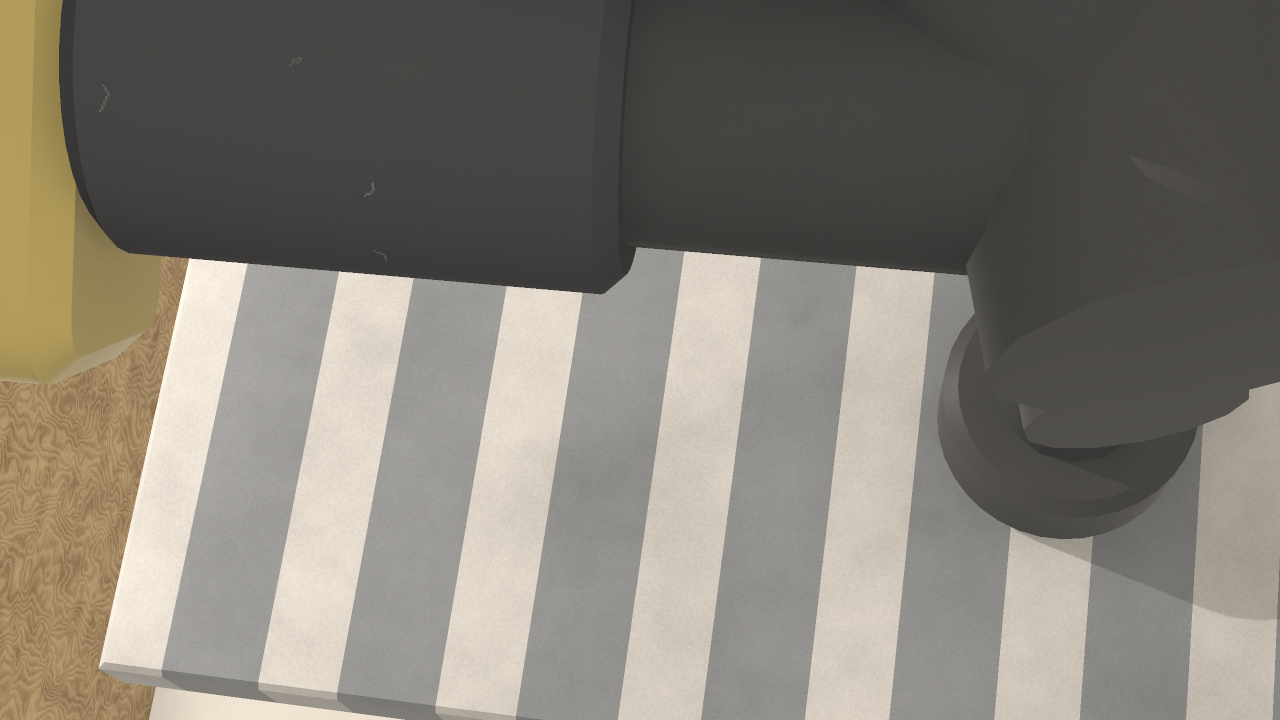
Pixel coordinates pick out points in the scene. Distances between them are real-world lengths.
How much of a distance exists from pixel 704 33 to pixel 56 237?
9.0 centimetres

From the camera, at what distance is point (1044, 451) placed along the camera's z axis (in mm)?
590

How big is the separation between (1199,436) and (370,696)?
0.872 ft

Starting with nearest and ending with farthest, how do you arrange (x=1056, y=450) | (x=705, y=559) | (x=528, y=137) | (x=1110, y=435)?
(x=528, y=137) < (x=1110, y=435) < (x=1056, y=450) < (x=705, y=559)

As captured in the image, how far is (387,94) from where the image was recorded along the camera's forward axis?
0.838 ft

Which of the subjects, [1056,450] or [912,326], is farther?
[912,326]

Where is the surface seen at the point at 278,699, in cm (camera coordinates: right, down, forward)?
(-11.4, 10.7, 64.0)

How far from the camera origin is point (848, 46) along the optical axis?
258mm

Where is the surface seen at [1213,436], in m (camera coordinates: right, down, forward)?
(0.176, 0.023, 0.626)

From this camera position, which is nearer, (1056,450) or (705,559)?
(1056,450)

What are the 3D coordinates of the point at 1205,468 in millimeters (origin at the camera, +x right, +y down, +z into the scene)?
(173, 33, 623)

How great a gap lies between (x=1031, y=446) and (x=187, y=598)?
10.32 inches

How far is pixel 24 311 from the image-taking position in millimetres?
270

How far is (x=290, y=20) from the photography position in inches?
10.05

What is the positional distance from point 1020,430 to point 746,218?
33.8cm

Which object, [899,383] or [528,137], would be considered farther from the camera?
[899,383]

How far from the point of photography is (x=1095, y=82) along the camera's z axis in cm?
25.1

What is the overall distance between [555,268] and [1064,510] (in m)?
0.351

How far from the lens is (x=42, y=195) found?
0.269 metres

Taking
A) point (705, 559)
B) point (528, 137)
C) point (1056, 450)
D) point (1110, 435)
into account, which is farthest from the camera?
point (705, 559)

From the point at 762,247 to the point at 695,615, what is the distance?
360mm

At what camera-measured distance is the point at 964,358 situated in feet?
1.979

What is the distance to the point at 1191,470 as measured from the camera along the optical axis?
62.4cm
